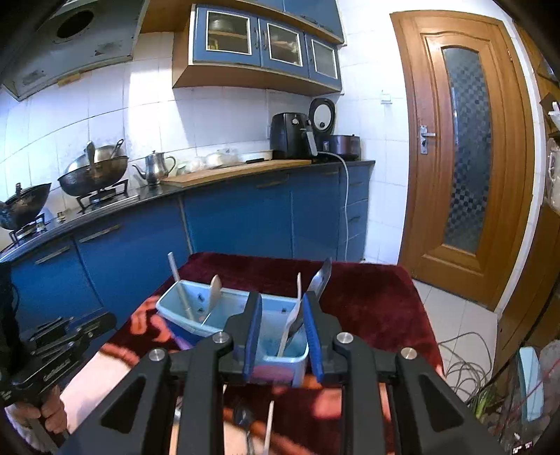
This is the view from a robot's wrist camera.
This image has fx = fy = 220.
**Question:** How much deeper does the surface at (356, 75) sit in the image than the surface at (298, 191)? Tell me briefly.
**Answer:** 6.0 inches.

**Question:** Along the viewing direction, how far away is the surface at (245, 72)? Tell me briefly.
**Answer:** It's roughly 32.5 inches from the lens.

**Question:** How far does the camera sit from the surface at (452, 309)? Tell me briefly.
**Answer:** 38.7 inches from the camera.

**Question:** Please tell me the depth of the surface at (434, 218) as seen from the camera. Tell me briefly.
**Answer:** Looks like 42.6 inches.

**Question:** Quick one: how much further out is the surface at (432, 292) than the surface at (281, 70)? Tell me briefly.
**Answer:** 11.0 inches more distance.

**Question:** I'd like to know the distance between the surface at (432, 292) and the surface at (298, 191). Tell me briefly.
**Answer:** Roughly 44.3 inches in a straight line.

